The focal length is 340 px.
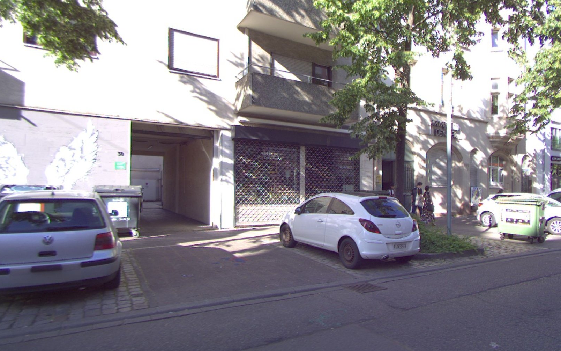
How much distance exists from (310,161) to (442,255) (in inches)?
284

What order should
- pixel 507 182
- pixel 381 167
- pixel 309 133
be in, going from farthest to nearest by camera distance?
1. pixel 507 182
2. pixel 381 167
3. pixel 309 133

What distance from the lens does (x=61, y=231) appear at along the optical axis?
4.44 m

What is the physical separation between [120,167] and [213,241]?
13.2ft

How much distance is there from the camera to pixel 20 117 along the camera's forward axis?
382 inches

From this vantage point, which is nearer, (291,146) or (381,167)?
(291,146)

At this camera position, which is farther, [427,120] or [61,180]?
[427,120]

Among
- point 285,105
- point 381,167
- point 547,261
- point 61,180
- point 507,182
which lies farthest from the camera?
point 507,182

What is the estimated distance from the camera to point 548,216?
12.1 m

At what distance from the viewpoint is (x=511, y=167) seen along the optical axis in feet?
70.5

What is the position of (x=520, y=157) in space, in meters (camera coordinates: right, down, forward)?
(16.24, -1.18, 22.61)

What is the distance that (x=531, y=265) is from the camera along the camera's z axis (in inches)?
265

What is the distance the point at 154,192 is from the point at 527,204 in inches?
1300

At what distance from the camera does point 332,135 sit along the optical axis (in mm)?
14192

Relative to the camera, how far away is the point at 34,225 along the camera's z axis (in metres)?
4.32

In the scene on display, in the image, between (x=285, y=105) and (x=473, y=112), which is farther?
(x=473, y=112)

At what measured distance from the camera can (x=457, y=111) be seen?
18.9 meters

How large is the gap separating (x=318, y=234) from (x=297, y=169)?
6172 mm

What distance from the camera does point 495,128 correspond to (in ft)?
64.6

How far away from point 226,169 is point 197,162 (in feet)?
9.32

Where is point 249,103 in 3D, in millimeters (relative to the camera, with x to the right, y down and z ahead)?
(-1007, -2296, 11609)

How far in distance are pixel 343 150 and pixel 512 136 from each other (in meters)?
12.6

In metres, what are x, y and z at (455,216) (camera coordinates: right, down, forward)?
(8.65, 1.96, 16.61)
